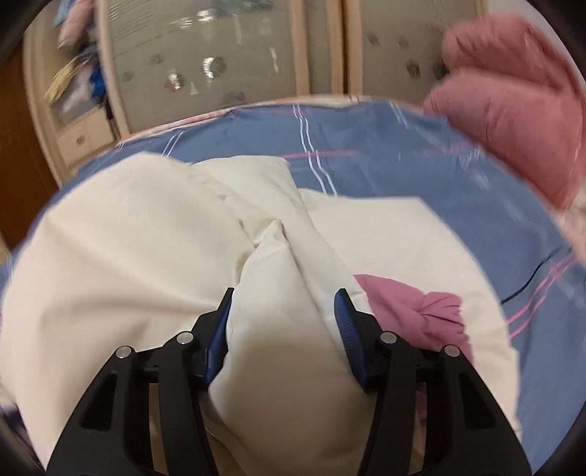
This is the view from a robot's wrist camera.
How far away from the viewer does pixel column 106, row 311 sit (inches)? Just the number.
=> 4.1
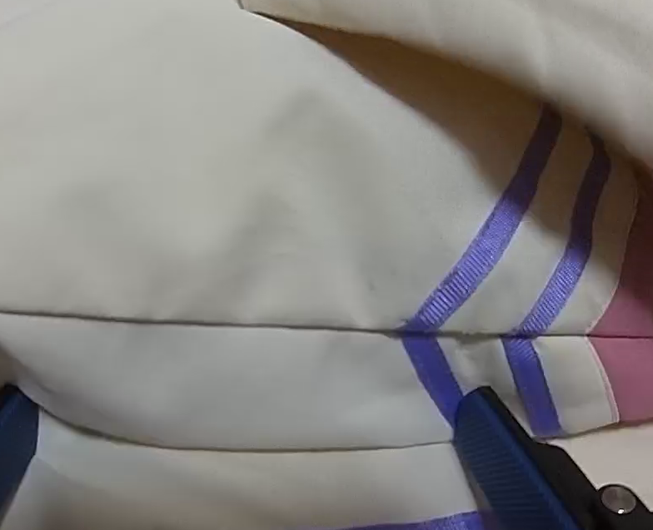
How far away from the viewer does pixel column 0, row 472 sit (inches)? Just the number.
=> 3.1
